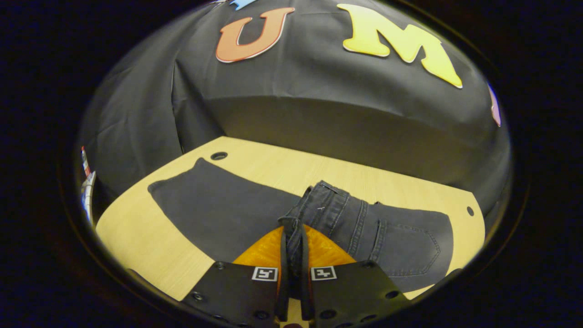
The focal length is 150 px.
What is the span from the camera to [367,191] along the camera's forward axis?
0.312m

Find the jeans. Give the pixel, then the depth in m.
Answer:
(255,214), 0.221 m

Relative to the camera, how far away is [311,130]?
408mm

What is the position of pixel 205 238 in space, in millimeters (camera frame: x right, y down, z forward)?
(-136, 125, 175)

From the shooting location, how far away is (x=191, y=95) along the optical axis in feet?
1.567

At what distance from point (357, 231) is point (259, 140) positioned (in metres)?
0.459

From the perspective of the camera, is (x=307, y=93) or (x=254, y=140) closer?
(x=307, y=93)

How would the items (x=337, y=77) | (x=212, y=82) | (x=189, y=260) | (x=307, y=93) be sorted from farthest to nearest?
(x=212, y=82) → (x=307, y=93) → (x=337, y=77) → (x=189, y=260)

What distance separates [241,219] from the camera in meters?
0.211

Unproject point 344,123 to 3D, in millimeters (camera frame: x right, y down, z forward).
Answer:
(137, -132, 356)

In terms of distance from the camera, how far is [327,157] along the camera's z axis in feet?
1.489

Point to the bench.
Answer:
(136, 246)

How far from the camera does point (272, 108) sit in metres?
0.401

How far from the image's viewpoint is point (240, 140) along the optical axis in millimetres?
563

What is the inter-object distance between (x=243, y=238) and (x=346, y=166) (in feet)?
1.128

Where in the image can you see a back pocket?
(412, 248)

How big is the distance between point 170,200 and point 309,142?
0.418 m

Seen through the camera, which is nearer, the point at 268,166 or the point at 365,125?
the point at 365,125

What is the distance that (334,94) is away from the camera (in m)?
0.318

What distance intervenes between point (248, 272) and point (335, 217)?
0.528ft
